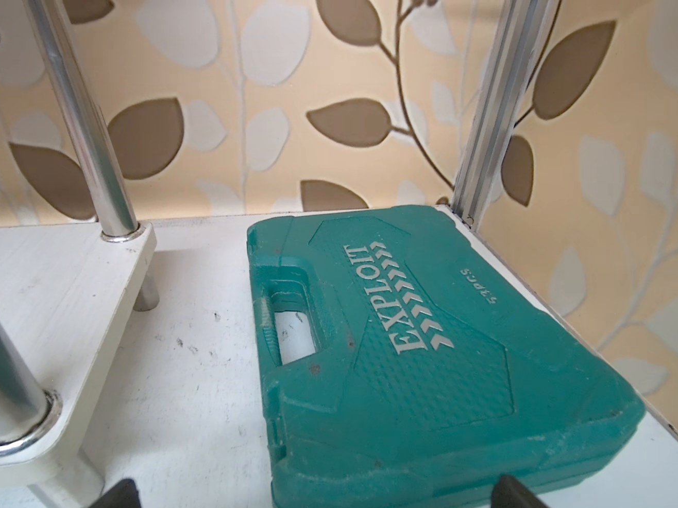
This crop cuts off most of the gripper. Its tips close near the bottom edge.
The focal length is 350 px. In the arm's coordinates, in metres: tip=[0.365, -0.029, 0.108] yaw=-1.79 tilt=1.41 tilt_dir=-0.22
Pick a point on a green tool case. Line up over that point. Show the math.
Green tool case: pixel (446, 391)
Spot straight below the gripper: below the picture
Error right in the picture: about 0.069 m
Error up in the picture: about 0.070 m
Picture right, in the arm's axes = (cos(yaw), sin(yaw)) = (cos(-1.79), sin(-1.79)) = (-0.217, -0.976)
Picture up, in the arm's axes = (-sin(yaw), cos(yaw)) = (0.976, -0.217)
Move = error right * picture right + error up * picture up = 0.069 * (-0.217, -0.976) + 0.070 * (0.976, -0.217) = (0.053, -0.083) m
Goal = tip + move = (0.365, -0.029) + (0.053, -0.083) = (0.418, -0.112) m
Distance to move = sqrt(0.053^2 + (-0.083)^2) = 0.098 m
Lined up before moving (within 0.02 m)? 0.098 >= 0.02, so no
